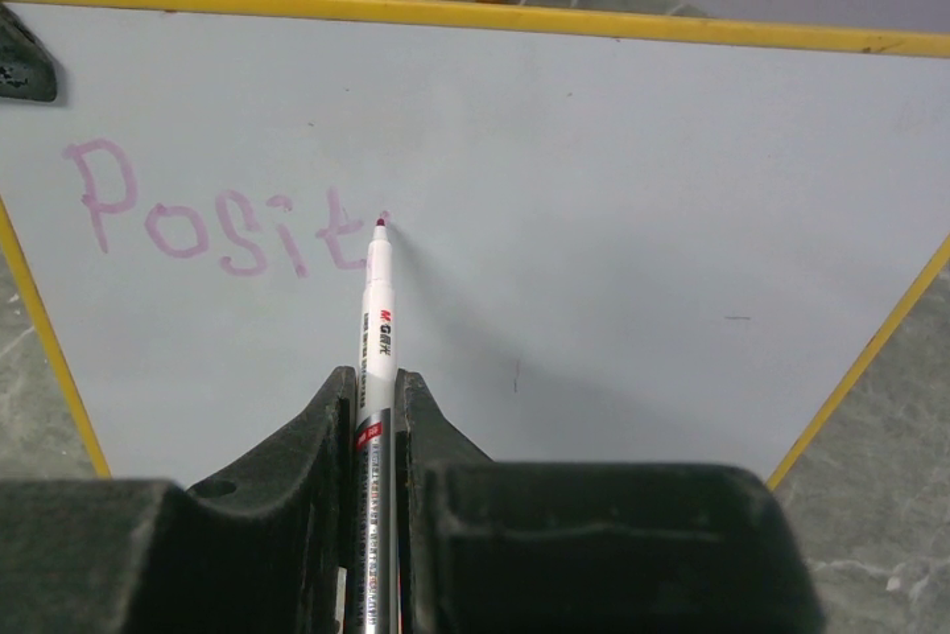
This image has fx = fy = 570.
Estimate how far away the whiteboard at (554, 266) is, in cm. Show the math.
Real size ≈ 33.4 cm
Edge pixels: (19, 239), (909, 285)
Size in the image = √((909 − 19)² + (285 − 239)²) = 891 px
Distance = focal length × real size ÷ size in the image = 570 × 33.4 ÷ 891 = 21.4 cm
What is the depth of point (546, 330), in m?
0.231
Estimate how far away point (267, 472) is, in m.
0.086
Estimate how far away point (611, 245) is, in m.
0.207
